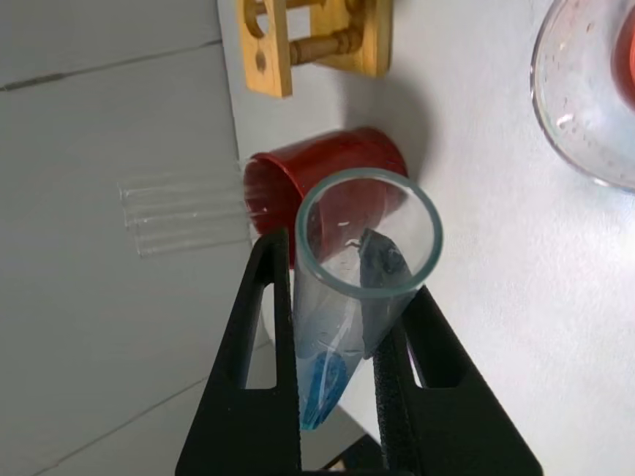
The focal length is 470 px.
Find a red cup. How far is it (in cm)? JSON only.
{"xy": [287, 170], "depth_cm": 28.3}
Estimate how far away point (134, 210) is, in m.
0.490
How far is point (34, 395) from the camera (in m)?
0.510
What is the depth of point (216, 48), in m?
0.463
